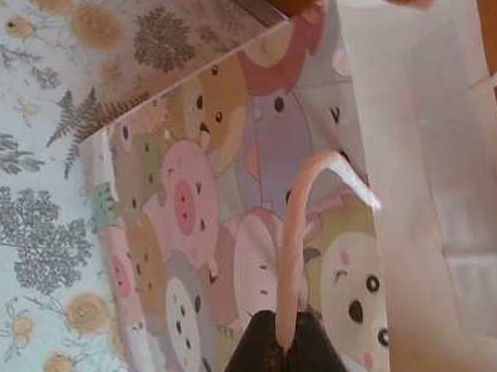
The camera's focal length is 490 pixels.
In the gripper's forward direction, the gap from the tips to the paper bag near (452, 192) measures 13 cm.
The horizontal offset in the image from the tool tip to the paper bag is 8 cm right.
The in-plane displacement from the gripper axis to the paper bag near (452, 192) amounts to 8 cm right and 4 cm down.
